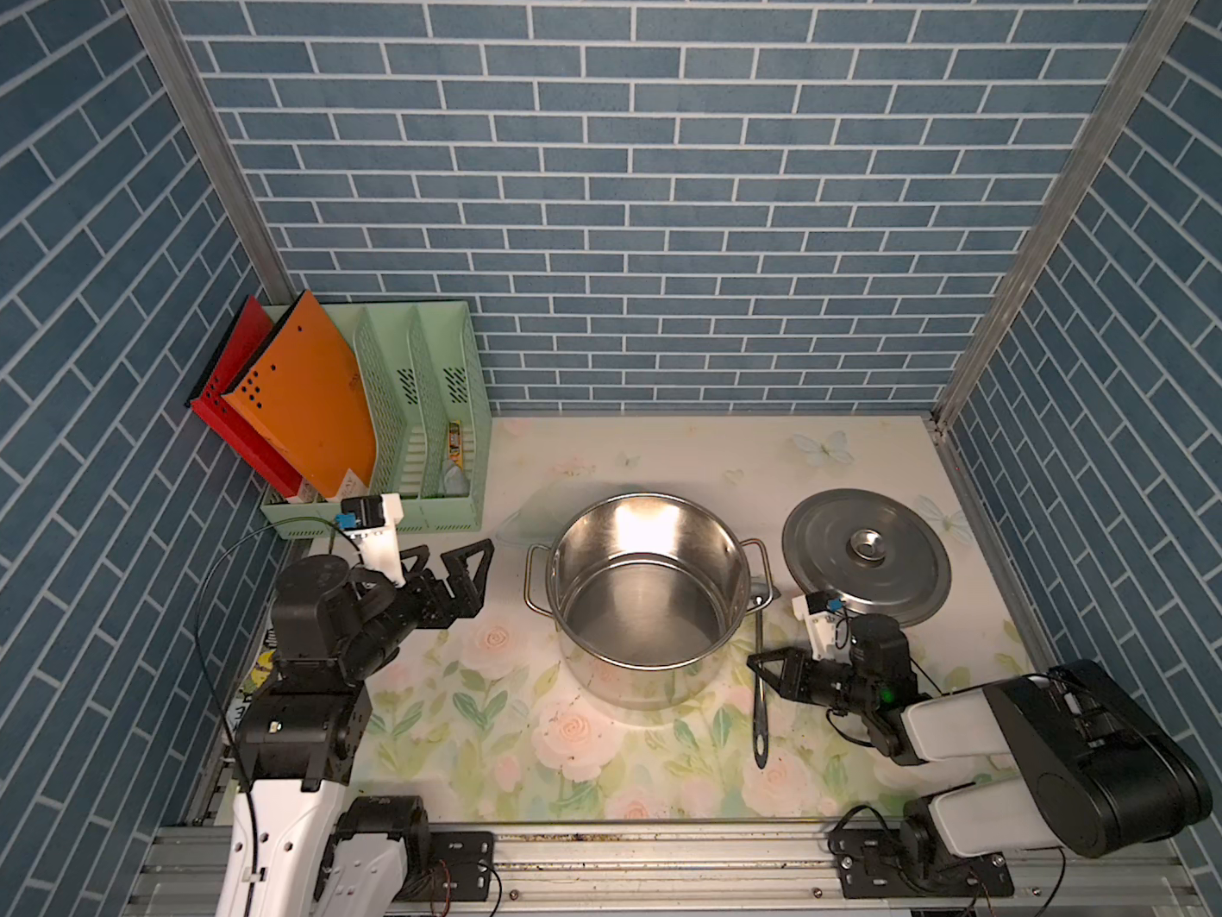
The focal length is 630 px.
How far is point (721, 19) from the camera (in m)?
0.760
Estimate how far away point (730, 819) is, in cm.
78.9
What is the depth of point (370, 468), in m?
1.035
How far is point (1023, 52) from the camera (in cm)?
79.8
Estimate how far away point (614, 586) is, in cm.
96.0
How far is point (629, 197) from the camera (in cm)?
93.2
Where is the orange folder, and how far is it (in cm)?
(311, 404), 101.7 cm
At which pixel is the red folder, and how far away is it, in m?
(253, 324), 0.917 m
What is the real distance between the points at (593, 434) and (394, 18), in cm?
69.5
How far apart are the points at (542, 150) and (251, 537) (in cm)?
71.7
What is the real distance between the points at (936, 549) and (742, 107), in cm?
73.4
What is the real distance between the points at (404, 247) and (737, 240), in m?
0.521
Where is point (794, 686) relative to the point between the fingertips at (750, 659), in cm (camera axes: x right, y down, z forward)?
3.4, 0.2, -10.5
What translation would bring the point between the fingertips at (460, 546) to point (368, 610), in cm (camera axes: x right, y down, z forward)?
-5.2, 4.3, -12.5
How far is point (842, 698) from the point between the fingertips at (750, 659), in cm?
14.6
